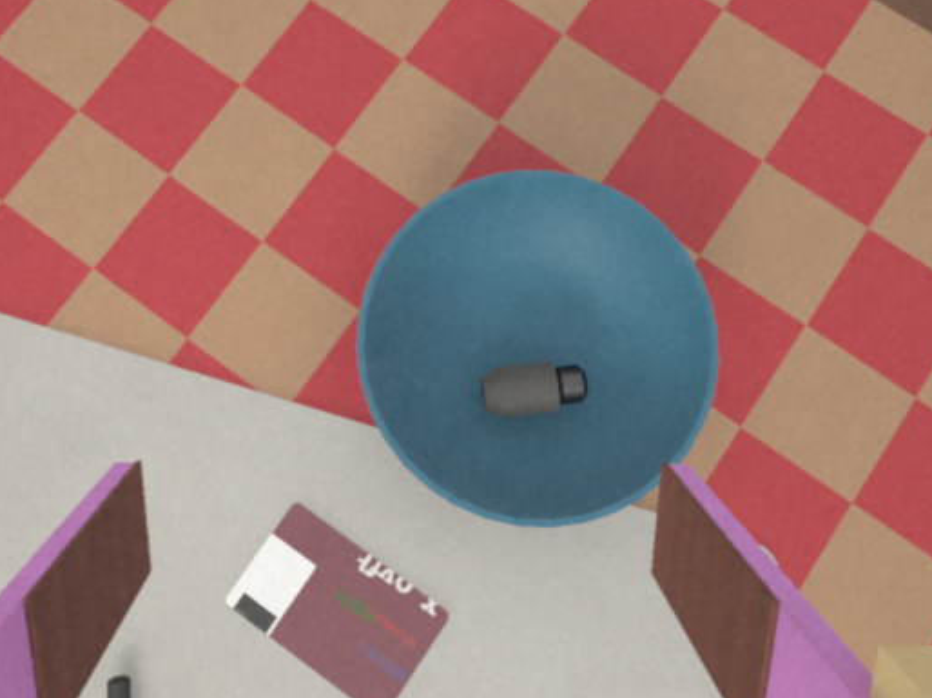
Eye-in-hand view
Input: Distance from the jaw tips to the card near (338, 610) along the approach axis?
[a] 17.1 centimetres [b] 8.2 centimetres [c] 73.5 centimetres [d] 35.4 centimetres
Output: [a] 17.1 centimetres
Input: Distance from the jaw tips to the plug near (532, 388) along the approach axis?
[a] 31.1 centimetres [b] 52.2 centimetres [c] 18.5 centimetres [d] 87.7 centimetres
Output: [c] 18.5 centimetres
Input: Distance from the jaw tips to the bowl near (537, 305) along the approach axis?
[a] 10.4 centimetres [b] 22.3 centimetres [c] 4.8 centimetres
Output: [b] 22.3 centimetres
Input: Distance from the jaw tips to the point at (909, 42) along the approach axis?
[a] 28.1 centimetres [b] 15.6 centimetres
Output: [a] 28.1 centimetres
Input: Distance from the jaw tips to the point at (475, 165) along the approach axis?
[a] 25.7 centimetres [b] 53.2 centimetres
Output: [a] 25.7 centimetres
